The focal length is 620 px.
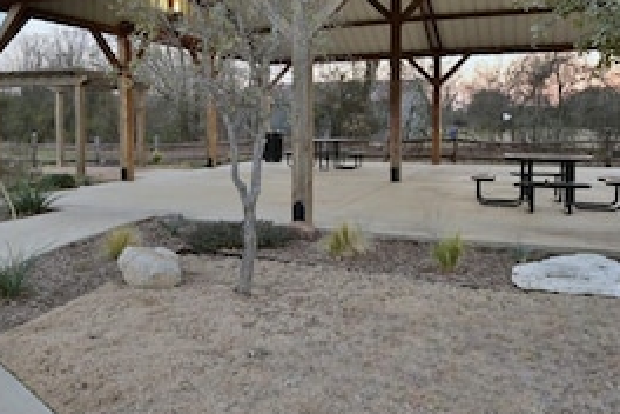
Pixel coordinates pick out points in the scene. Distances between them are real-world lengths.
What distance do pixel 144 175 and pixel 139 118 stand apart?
339 centimetres

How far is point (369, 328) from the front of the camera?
4.02m

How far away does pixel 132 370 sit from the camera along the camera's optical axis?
10.9 ft

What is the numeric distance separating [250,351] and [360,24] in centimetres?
1139

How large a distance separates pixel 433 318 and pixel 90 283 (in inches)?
108

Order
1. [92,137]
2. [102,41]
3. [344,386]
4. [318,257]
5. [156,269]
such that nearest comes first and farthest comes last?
[344,386] < [156,269] < [318,257] < [102,41] < [92,137]

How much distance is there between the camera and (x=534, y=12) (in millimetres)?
12547

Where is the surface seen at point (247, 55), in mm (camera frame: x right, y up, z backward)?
(-486, 1144, -4527)

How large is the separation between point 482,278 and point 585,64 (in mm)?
18620

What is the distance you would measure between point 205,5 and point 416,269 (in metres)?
2.84

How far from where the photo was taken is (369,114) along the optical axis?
73.3 ft

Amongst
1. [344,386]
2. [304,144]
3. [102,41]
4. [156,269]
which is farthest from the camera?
[102,41]

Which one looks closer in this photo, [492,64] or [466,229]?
[466,229]

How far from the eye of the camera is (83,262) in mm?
5587

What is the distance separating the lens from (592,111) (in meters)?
21.9

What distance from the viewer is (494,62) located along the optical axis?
25429 millimetres

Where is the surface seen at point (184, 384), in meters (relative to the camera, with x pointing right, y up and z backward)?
(-0.66, -0.89, -3.18)

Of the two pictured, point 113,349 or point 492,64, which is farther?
point 492,64

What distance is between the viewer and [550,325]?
4.09 metres

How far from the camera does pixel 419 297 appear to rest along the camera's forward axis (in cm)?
460

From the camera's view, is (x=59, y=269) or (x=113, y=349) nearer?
(x=113, y=349)

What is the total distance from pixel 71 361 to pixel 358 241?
3.01m

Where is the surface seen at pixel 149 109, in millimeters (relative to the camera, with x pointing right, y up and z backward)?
(-6162, 3721, -22688)
